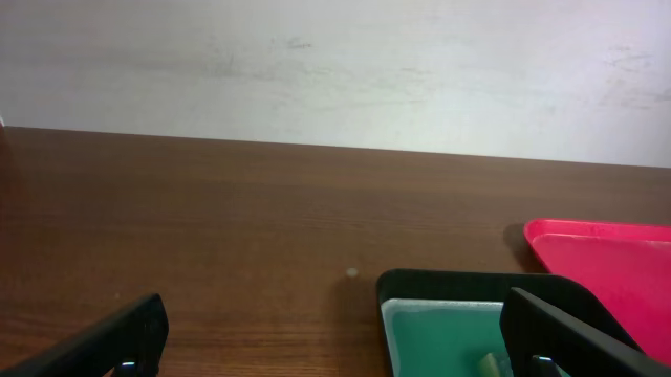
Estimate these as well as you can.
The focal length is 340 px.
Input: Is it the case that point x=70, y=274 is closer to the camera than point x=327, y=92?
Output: yes
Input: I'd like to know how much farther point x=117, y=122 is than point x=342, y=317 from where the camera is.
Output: Just about 30.5 centimeters.
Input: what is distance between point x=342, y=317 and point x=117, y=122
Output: Estimated: 55.4 centimeters.
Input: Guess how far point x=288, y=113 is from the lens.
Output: Its depth is about 60.6 centimeters.
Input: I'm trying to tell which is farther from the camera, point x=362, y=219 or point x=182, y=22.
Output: Farther: point x=182, y=22
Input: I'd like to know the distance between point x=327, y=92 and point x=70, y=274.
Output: Around 43.7 centimeters.
